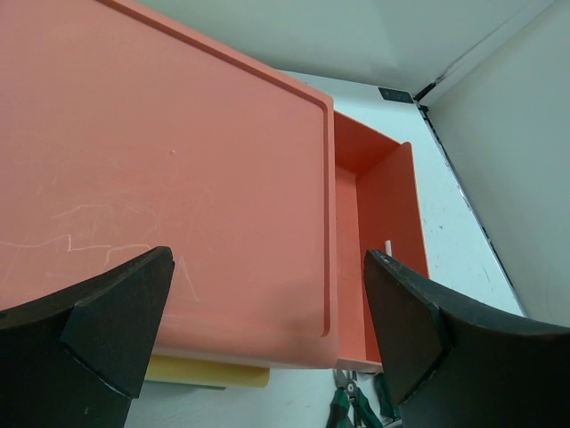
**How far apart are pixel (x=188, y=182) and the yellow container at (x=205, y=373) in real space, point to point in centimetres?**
I'd say 12.3 centimetres.

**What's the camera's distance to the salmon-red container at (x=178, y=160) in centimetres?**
About 17.7 centimetres from the camera.

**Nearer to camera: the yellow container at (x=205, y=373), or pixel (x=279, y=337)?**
The nearer one is pixel (x=279, y=337).

